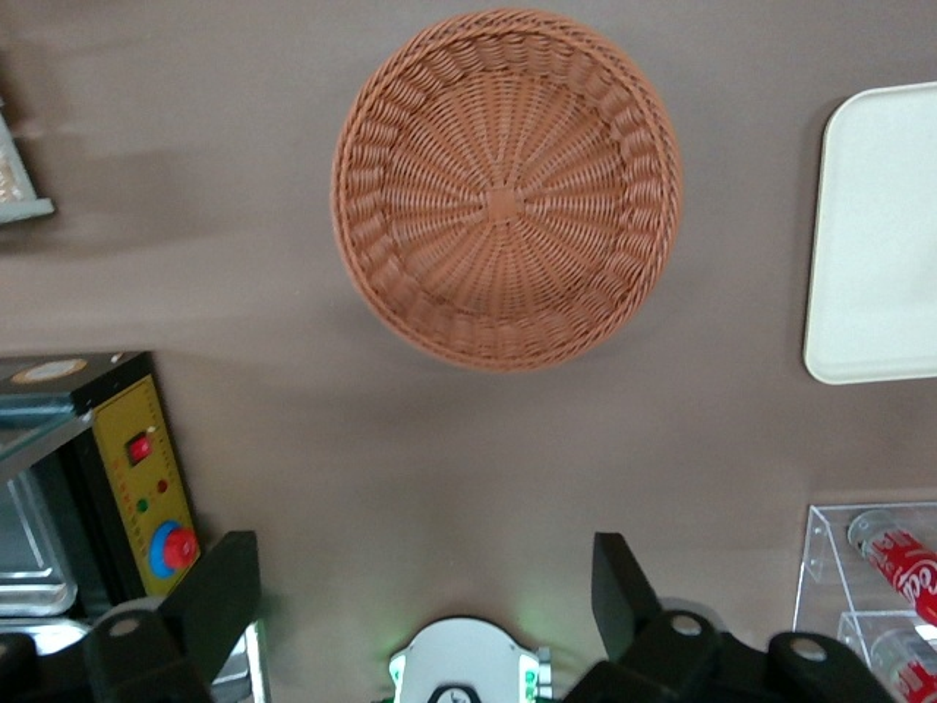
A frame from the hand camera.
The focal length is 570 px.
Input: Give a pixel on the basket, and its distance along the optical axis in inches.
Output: (507, 191), 20.1 inches
